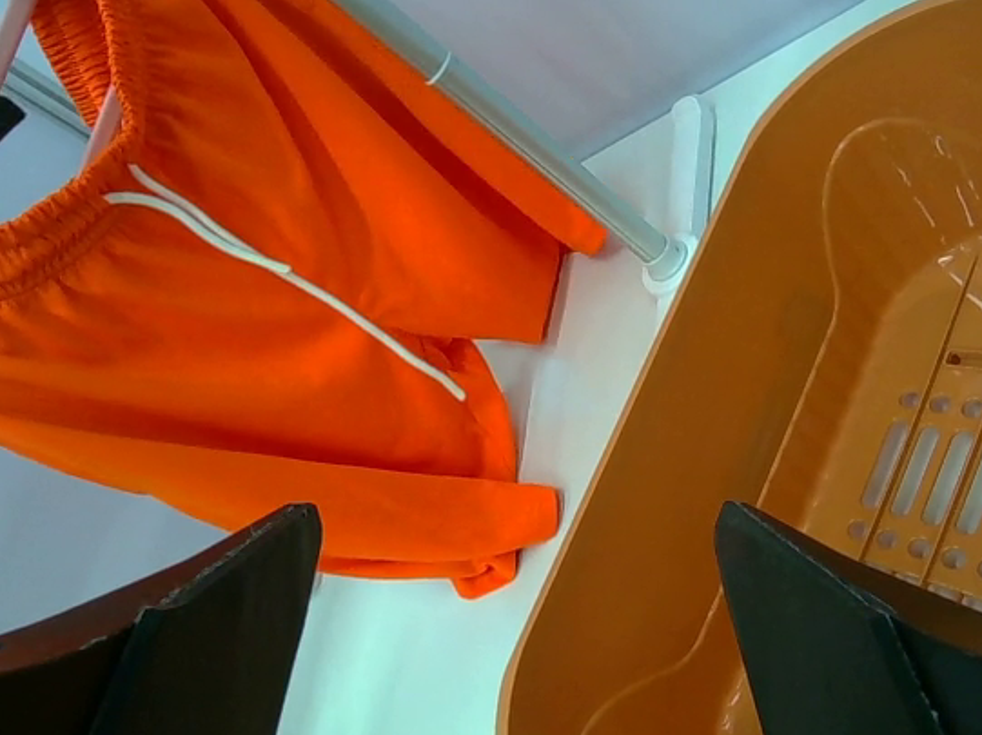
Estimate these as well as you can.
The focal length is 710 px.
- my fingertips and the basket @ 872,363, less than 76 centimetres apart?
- Yes.
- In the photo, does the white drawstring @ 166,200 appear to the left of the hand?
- Yes.
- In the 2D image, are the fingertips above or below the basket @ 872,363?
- Below.
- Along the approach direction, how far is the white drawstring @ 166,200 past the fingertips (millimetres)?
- 307 millimetres.
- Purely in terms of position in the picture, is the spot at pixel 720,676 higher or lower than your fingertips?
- Lower.
